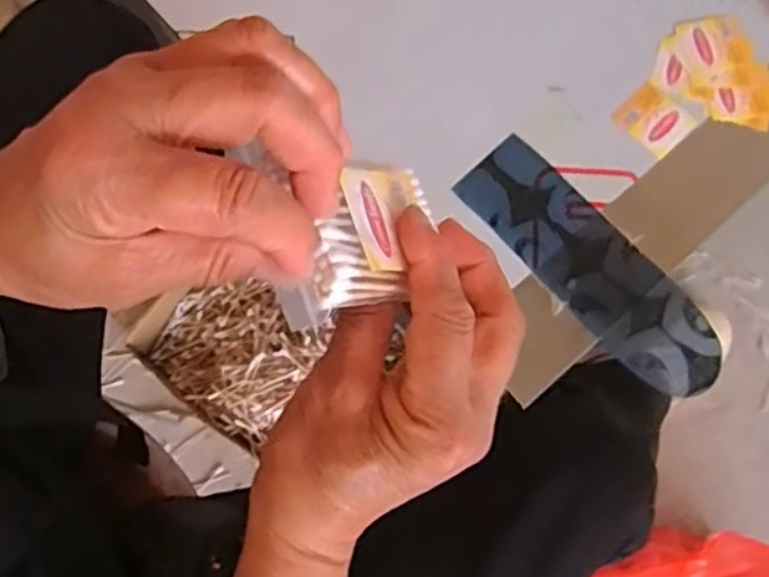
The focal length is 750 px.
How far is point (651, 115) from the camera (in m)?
0.501
